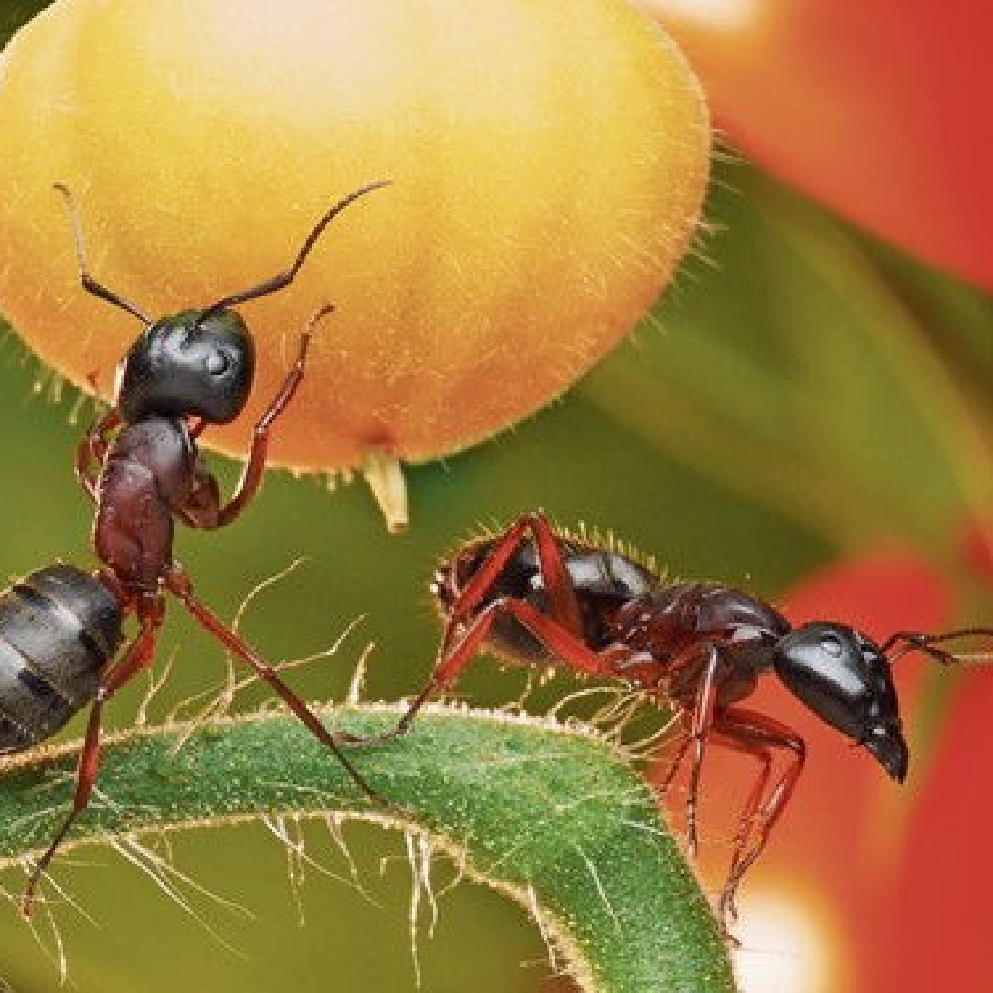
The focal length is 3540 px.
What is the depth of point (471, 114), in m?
0.066
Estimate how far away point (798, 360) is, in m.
0.087
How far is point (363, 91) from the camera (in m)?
0.065
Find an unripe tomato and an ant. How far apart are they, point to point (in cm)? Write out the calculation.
Unripe tomato: pixel (315, 120), depth ~ 6.5 cm
Ant: pixel (133, 540), depth ~ 7.1 cm
Difference in the image plane ~ 0.9 cm
Depth difference = 7.1 - 6.5 = 0.6 cm
Straight-line distance = sqrt(difference in the image plane**2 + depth difference**2) = sqrt(0.9**2 + 0.6**2) = 1.1 cm
